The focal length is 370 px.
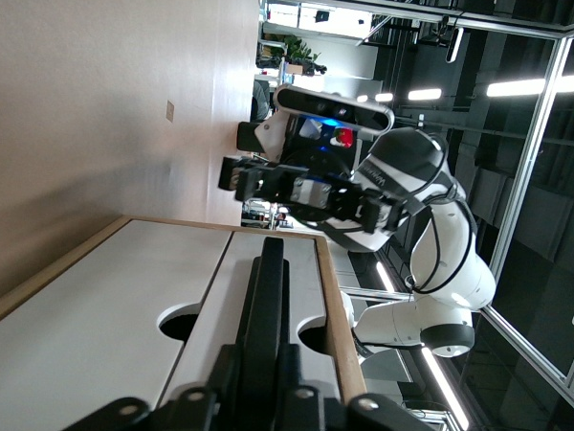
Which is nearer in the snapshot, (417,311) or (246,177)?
(246,177)

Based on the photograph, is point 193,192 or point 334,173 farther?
point 193,192

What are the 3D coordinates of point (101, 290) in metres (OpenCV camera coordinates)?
(-0.121, 0.049, 0.240)

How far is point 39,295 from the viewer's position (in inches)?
8.88

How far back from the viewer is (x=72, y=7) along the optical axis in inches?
10.11

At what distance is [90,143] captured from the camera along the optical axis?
30.0 centimetres

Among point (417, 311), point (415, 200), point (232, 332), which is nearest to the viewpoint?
point (232, 332)

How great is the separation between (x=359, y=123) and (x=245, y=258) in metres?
0.177

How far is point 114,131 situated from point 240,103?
92.8 centimetres

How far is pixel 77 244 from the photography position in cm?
29.7

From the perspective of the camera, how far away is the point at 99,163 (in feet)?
1.048

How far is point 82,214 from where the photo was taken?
11.75 inches

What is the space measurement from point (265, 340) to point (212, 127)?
2.296 ft

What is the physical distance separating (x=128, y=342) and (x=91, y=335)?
21 millimetres

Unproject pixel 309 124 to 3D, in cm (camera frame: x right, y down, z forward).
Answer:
(2.3, -9.2, 37.7)

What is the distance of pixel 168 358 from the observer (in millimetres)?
186

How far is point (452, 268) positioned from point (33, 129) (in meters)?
0.585

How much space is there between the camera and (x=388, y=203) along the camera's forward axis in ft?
1.306

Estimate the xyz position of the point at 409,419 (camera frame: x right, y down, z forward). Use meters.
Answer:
(0.034, 0.057, 0.101)

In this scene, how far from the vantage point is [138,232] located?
0.340 metres

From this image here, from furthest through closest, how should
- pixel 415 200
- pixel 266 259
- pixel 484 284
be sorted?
pixel 484 284 > pixel 415 200 > pixel 266 259

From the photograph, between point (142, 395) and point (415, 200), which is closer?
point (142, 395)

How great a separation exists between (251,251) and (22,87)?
19.7 cm
